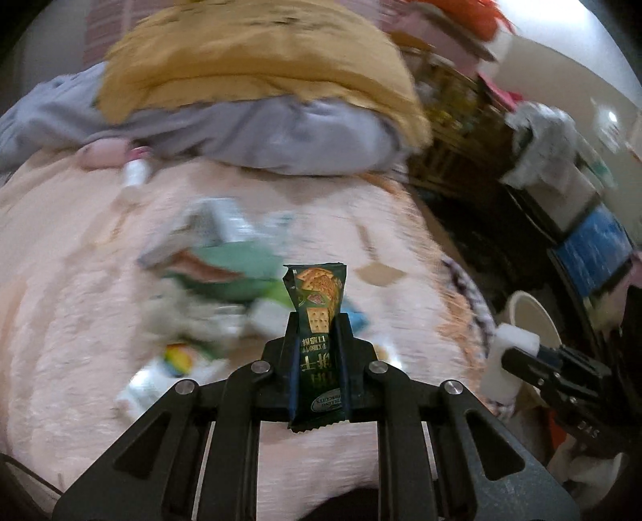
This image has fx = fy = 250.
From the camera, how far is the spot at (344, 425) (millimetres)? Somewhere near 183 mm.
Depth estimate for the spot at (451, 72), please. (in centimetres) 67.1 cm, roughly.
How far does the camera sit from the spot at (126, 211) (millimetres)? The depth is 295 mm.
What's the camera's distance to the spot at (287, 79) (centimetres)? 32.7 cm or so.
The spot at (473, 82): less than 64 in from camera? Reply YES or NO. YES
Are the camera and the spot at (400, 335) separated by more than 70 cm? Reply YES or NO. NO
